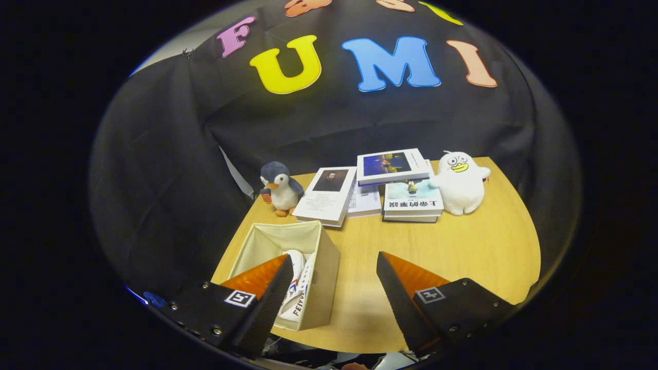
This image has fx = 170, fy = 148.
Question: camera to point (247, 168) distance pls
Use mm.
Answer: 1030 mm or so.

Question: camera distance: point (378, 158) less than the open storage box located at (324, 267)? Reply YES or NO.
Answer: NO.

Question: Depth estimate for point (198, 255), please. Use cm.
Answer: 69.0 cm from the camera.

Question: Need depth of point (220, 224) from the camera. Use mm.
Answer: Roughly 908 mm.

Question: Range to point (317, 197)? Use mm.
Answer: It's 582 mm away.

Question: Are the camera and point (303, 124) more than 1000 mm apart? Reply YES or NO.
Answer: NO.

